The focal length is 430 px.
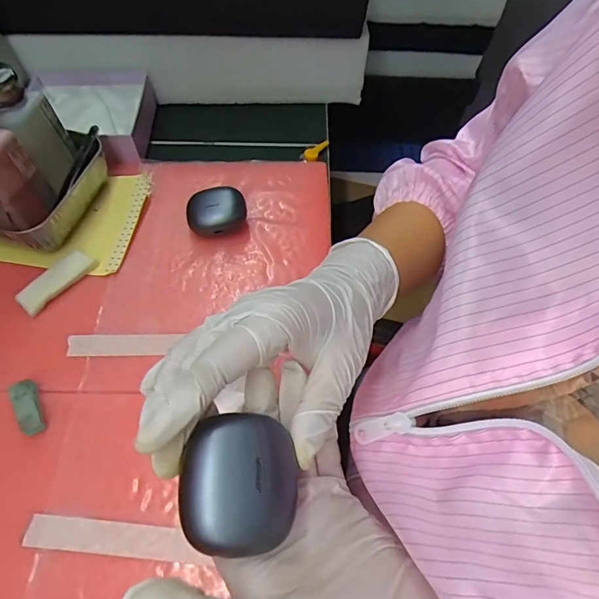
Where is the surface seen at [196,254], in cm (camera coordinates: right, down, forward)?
(-9.9, -4.4, 41.2)

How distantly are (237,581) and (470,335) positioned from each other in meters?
0.144

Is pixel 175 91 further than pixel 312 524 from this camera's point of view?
Yes

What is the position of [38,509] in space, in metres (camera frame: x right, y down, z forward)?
(-0.180, 0.144, 0.295)

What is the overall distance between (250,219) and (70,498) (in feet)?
0.921

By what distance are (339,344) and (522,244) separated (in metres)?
0.099

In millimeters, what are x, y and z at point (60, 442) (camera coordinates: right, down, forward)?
(-178, 106, 319)

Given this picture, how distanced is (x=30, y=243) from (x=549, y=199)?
0.393 meters

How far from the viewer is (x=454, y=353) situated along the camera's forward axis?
199 mm

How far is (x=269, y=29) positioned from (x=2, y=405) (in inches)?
17.44

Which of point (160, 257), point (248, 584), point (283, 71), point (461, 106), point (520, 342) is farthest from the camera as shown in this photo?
point (461, 106)

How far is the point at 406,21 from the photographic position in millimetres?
1140

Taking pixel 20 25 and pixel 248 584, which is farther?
pixel 20 25

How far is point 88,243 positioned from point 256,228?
159 mm

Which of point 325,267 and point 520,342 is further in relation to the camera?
point 325,267

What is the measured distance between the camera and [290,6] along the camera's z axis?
44.4cm

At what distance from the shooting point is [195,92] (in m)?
0.524

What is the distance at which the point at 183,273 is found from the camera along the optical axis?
0.399m

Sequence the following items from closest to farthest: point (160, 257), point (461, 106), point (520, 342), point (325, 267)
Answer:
point (520, 342) < point (325, 267) < point (160, 257) < point (461, 106)

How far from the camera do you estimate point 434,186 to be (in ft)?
1.048

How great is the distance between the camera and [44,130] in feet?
1.279

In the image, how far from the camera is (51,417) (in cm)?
32.8

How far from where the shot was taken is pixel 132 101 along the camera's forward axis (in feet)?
1.675
